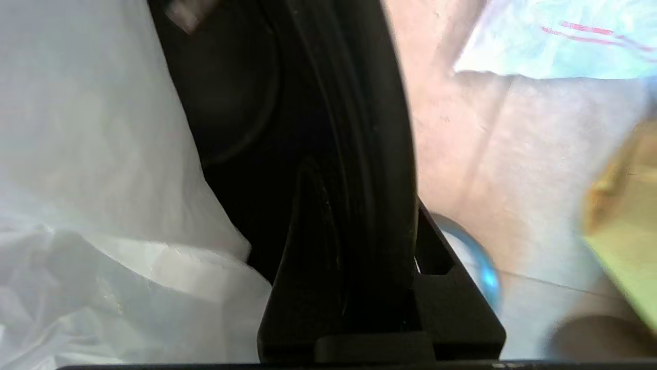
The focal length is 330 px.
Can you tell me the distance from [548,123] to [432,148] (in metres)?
0.134

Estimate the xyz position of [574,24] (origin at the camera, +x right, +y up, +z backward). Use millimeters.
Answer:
(205, 134, -274)

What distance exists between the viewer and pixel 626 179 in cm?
36.1

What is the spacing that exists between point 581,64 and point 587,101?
72mm

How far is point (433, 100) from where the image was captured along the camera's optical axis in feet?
1.114

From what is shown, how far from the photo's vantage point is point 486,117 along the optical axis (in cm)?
35.2

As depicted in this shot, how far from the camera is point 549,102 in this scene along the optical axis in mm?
355

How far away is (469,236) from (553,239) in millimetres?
120

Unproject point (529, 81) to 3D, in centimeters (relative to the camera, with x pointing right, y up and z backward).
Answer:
(21.0, 10.9, -34.5)

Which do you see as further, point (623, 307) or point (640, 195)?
point (623, 307)

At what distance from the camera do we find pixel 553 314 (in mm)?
448

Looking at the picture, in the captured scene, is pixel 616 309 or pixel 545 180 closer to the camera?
pixel 545 180

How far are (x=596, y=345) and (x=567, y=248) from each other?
125 mm

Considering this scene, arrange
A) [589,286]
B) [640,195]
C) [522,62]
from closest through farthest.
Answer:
[522,62]
[640,195]
[589,286]

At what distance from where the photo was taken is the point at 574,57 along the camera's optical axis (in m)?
0.300

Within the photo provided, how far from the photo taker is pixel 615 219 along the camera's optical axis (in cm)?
36.2

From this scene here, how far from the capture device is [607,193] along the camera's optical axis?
14.89 inches

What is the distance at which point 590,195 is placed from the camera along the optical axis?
15.41 inches

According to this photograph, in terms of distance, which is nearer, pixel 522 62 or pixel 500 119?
pixel 522 62

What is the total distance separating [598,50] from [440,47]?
13.6cm

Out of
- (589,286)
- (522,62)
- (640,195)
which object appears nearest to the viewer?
(522,62)

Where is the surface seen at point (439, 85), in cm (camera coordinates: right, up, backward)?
(11.1, 10.2, -33.5)

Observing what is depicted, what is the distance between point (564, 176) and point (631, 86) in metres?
0.114
